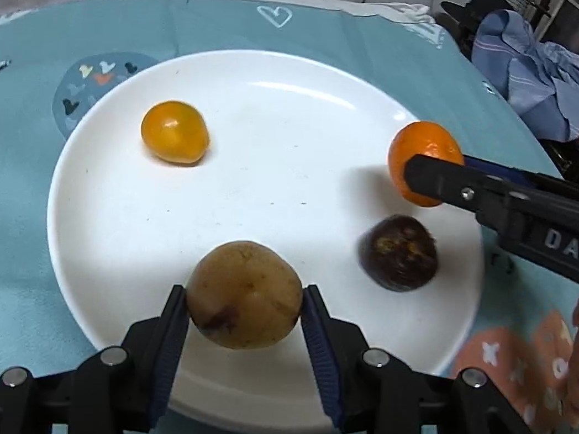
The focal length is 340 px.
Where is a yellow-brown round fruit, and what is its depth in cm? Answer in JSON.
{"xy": [244, 293], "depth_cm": 10.4}
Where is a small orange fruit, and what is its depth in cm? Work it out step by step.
Location: (174, 128)
Edge pixels: (143, 118), (208, 146)
Size in pixels = √((208 - 143)² + (146 - 118)²) = 71 px
Physical size ≈ 4.2 cm
Distance from the camera = focal length × physical size / size in pixels = 340 × 4.2 / 71 = 20.1 cm
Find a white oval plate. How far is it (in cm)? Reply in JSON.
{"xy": [293, 176], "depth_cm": 21.9}
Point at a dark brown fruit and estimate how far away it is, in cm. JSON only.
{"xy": [398, 253], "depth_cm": 16.7}
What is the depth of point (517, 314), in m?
0.178
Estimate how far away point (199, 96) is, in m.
0.238
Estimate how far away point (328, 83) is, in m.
0.252
